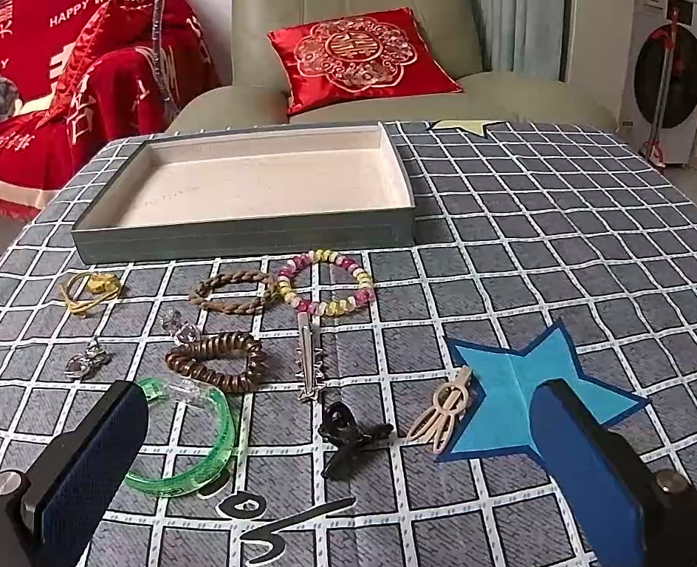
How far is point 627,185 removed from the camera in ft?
1.467

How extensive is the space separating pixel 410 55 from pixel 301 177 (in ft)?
2.511

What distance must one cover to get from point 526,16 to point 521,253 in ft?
3.714

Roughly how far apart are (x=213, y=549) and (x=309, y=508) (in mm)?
50

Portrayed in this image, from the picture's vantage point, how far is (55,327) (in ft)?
0.962

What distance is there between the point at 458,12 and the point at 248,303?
4.425ft

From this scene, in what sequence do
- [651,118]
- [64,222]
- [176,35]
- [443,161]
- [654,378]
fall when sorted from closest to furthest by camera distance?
[654,378] < [64,222] < [443,161] < [176,35] < [651,118]

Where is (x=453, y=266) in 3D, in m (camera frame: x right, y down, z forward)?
(0.080, -0.012, 0.341)

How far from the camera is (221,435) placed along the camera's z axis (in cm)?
21.5

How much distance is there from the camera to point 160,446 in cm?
22.3

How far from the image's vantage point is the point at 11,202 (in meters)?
0.961

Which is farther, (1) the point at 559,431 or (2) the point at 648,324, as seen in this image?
(2) the point at 648,324

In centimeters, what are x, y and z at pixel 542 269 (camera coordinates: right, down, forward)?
(15.2, -1.0, 33.4)

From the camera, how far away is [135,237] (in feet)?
1.113

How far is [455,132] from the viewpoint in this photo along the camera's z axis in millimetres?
568

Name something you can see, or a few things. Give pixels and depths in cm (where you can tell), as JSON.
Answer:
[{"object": "brown bead bracelet", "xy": [217, 358]}, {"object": "green bangle", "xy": [195, 446]}, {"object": "tray", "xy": [239, 239], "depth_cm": 34.8}, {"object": "worktop", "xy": [571, 269], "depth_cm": 33.2}]

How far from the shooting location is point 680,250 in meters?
0.346

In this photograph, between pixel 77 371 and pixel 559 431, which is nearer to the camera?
pixel 559 431
